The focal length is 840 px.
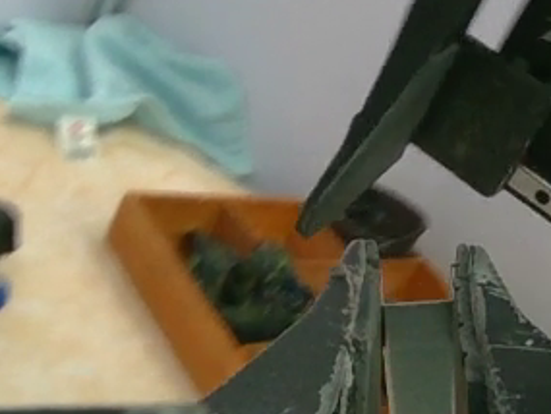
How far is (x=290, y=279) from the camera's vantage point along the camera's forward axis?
23.17 inches

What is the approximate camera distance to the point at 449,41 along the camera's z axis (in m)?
0.265

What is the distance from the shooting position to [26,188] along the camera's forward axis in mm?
696

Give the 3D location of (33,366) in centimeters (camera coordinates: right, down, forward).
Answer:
(-14.1, 9.5, 53.9)

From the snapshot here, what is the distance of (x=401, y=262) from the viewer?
730 millimetres

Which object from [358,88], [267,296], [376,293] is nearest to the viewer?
[376,293]

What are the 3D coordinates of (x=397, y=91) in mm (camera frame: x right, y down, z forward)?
(39, -36, 261)

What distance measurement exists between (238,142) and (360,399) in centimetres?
84.1

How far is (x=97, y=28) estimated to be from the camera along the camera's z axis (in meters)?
0.897

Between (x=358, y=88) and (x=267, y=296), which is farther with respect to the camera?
(x=358, y=88)

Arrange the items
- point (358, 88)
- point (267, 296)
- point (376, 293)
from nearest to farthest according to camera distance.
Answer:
point (376, 293)
point (267, 296)
point (358, 88)

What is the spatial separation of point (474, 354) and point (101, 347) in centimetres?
50.2

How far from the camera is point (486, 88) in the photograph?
0.288m

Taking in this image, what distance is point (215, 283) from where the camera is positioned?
23.73 inches

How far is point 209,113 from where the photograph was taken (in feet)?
2.970

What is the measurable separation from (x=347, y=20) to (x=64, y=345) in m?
0.434

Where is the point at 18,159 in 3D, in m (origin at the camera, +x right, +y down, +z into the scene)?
(-0.205, -0.040, 0.723)

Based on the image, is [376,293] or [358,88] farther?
[358,88]

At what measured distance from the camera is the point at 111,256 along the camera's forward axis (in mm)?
663

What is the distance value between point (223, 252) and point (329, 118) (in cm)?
28.9

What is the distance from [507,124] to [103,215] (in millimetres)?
471

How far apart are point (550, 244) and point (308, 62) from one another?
0.309m
